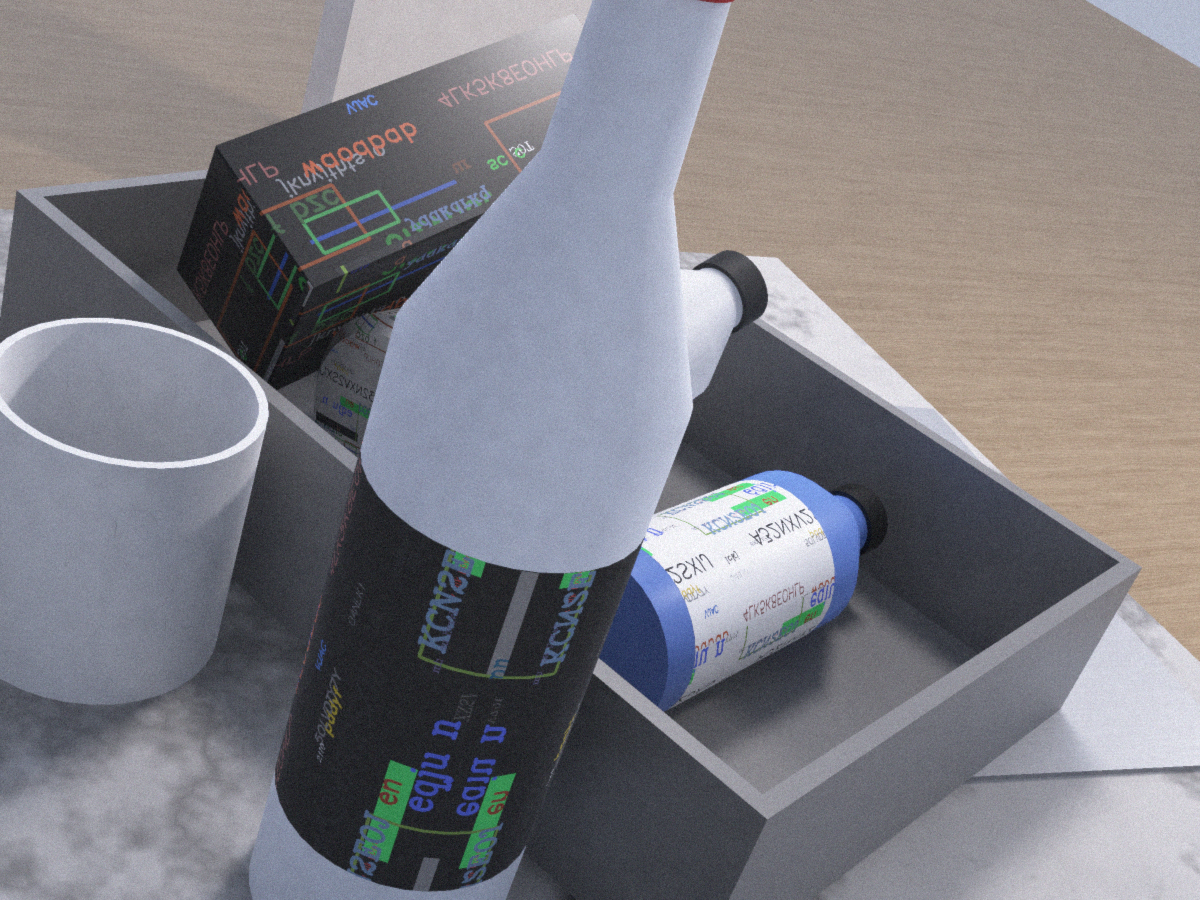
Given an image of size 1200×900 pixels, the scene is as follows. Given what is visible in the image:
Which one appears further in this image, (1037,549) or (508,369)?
(1037,549)

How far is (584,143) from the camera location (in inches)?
14.07

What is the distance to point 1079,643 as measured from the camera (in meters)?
0.633

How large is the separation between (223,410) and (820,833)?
237 mm

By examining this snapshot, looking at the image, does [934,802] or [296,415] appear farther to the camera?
[934,802]

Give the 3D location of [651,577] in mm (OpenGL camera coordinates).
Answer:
(17, -43, -547)

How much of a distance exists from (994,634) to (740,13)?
406.8 centimetres

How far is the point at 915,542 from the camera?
0.698 metres

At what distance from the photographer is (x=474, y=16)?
2423 mm

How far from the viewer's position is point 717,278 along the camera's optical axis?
619mm

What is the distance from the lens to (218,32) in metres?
3.205

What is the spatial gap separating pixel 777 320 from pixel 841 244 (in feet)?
7.770

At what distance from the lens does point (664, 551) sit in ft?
1.840

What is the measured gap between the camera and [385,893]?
0.440 m

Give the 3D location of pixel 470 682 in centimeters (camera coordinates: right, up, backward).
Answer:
(-3.2, -5.7, -40.3)

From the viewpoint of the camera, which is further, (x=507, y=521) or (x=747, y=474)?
(x=747, y=474)

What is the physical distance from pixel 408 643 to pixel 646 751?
0.103 m
